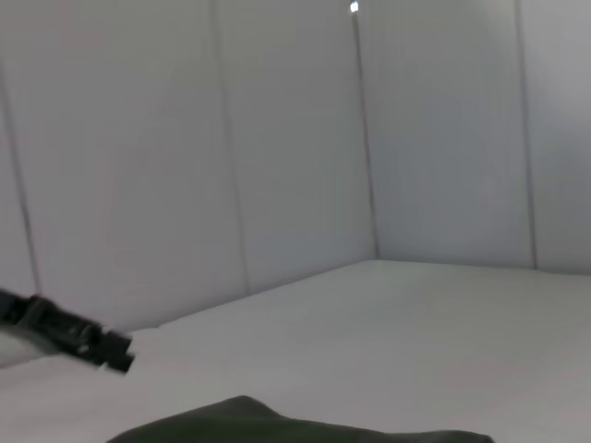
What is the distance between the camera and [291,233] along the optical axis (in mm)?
1174

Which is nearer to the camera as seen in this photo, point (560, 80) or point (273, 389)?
point (273, 389)

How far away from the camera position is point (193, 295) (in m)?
1.022

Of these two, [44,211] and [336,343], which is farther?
[44,211]

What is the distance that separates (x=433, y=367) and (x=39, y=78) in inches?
27.19

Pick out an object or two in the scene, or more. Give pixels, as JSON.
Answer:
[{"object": "shirt", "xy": [278, 427]}]

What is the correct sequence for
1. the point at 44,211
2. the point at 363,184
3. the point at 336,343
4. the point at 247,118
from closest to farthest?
1. the point at 336,343
2. the point at 44,211
3. the point at 247,118
4. the point at 363,184

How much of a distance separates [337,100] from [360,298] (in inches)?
19.42

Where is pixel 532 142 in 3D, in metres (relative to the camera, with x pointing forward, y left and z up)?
(1.009, -0.414, 0.146)

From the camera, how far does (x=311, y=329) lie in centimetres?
82.5

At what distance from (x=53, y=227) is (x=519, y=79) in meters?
0.825

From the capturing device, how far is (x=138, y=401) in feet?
2.036

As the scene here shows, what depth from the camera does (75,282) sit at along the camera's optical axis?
0.880 metres

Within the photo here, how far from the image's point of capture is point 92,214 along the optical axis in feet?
2.944

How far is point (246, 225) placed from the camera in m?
1.096

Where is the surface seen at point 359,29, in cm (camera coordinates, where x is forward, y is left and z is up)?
(127.0, -13.3, 43.8)

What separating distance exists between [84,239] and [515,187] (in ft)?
2.499

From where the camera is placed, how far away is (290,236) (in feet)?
3.847
